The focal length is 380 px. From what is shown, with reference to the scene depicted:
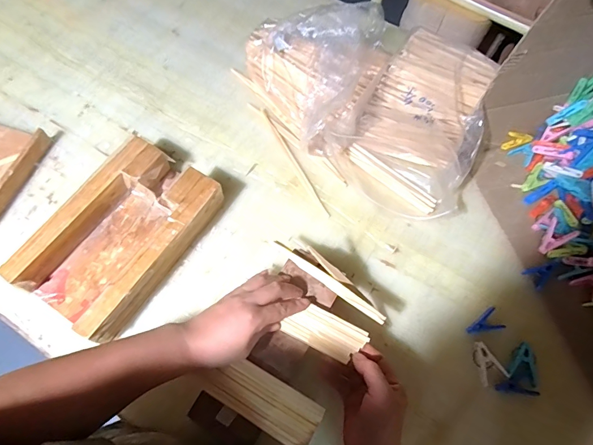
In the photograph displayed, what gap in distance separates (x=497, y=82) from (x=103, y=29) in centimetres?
74.6

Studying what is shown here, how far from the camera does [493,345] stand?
0.538 m

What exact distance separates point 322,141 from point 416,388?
0.404m

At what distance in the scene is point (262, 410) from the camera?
1.404 feet

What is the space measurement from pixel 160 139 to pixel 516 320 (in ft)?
2.080

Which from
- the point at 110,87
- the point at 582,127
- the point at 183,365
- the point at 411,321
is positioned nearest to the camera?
the point at 183,365

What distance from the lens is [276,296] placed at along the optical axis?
45.0cm

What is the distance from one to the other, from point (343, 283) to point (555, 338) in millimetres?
314

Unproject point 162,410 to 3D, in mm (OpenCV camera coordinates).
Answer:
(-170, 238, 475)

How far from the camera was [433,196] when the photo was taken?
63.2cm

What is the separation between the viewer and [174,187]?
55.9cm

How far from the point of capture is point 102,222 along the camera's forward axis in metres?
0.577

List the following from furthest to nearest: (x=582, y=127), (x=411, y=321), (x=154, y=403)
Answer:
(x=582, y=127) > (x=411, y=321) > (x=154, y=403)

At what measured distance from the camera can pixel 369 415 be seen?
0.406 metres

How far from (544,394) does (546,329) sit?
89 millimetres

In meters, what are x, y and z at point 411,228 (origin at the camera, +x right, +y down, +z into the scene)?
(0.182, 0.010, 0.616)

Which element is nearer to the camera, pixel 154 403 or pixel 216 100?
pixel 154 403

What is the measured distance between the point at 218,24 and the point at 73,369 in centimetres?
71.5

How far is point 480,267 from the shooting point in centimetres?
59.2

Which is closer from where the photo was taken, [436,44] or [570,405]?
[570,405]

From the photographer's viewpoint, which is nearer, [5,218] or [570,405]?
[570,405]

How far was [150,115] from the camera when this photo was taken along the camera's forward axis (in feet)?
2.240

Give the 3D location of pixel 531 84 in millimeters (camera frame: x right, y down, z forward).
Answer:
(361, -214, 603)
